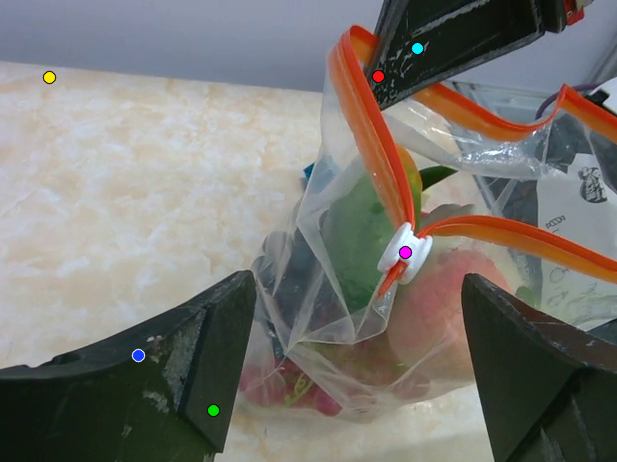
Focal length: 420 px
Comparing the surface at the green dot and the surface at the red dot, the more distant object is the surface at the red dot.
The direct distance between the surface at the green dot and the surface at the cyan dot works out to 16.0 cm.
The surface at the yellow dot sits 51.9 cm from the camera.
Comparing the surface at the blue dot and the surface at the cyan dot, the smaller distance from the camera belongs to the surface at the blue dot.
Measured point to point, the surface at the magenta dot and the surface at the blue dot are 6.7 cm apart.
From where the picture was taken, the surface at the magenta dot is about 11.1 cm away.
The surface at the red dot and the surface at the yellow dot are 48.5 cm apart.
